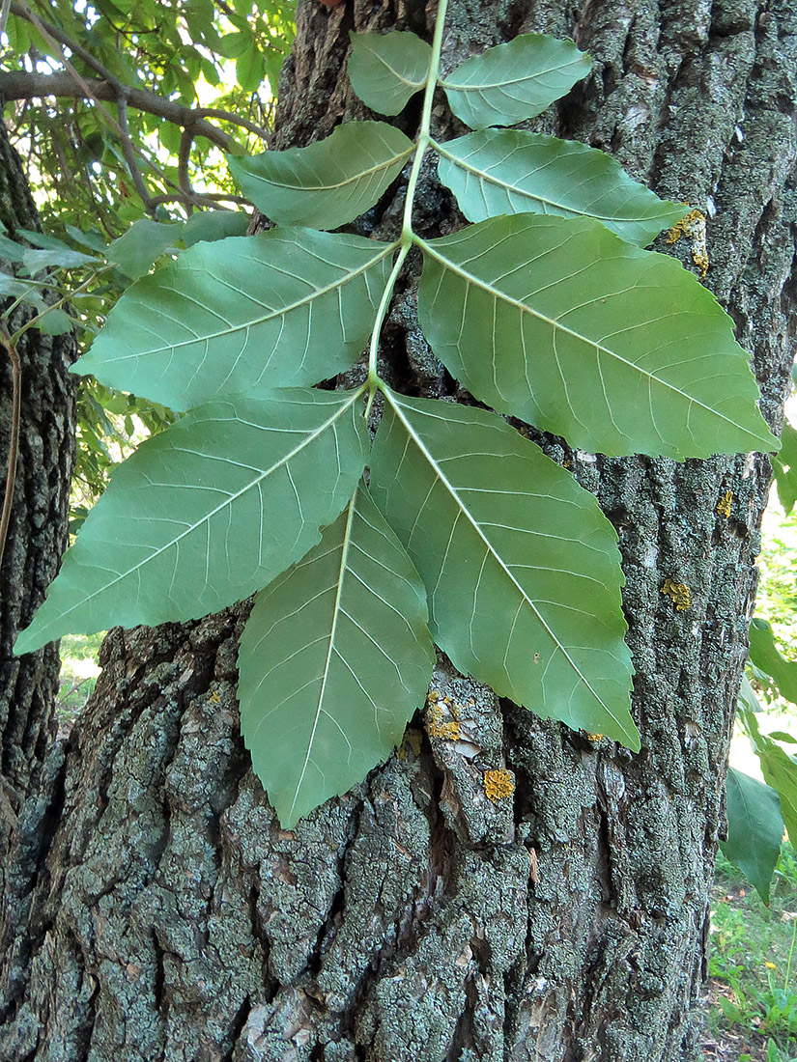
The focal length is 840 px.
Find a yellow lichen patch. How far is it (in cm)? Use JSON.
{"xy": [695, 236], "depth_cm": 30.0}
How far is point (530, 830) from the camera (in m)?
0.267
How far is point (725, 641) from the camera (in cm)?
30.4
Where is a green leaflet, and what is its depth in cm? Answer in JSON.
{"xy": [587, 338], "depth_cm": 21.1}
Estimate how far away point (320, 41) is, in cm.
34.9
